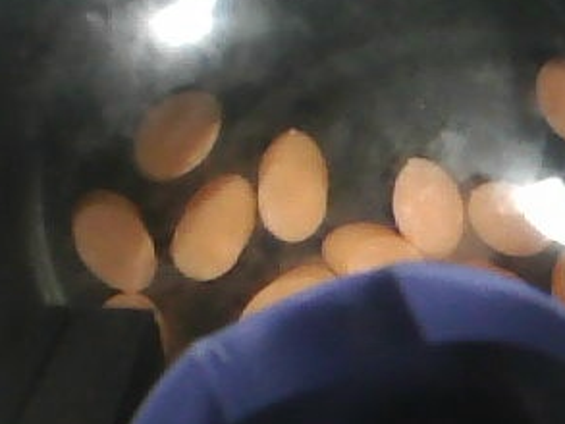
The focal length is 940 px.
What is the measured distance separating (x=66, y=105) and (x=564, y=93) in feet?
0.381

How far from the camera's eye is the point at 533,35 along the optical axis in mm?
216

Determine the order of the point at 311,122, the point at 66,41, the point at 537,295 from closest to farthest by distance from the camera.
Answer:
the point at 537,295
the point at 66,41
the point at 311,122

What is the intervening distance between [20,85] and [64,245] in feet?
0.142

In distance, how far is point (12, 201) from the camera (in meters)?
0.220

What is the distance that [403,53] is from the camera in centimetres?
22.5

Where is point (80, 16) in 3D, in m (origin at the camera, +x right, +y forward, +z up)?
(-0.043, 0.206, 0.042)

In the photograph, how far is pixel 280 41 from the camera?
0.224 m

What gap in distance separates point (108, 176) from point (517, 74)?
0.102m

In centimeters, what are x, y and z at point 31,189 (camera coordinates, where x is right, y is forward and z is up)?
(-5.7, 22.5, 0.5)

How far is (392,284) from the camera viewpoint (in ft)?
0.286

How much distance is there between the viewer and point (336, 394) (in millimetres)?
89

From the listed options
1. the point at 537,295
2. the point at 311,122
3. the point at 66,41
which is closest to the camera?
the point at 537,295

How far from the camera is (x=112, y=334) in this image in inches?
4.07

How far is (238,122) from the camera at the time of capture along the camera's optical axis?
232 millimetres

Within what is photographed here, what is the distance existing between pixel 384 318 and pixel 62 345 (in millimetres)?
35

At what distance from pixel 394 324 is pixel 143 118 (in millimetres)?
152

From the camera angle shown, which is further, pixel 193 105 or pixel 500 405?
pixel 193 105

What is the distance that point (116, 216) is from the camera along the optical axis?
0.770ft

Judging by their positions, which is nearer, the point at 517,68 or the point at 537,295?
the point at 537,295

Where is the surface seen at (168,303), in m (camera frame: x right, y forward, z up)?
(-0.027, 0.239, -0.022)

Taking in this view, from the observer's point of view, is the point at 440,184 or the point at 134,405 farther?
the point at 440,184
